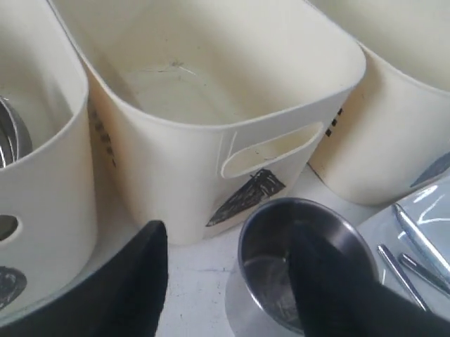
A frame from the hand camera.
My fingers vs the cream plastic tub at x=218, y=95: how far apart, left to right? 0.009 metres left.
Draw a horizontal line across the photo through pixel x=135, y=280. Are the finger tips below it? No.
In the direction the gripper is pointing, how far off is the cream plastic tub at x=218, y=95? 0.306 metres.
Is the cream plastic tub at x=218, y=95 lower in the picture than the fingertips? No.
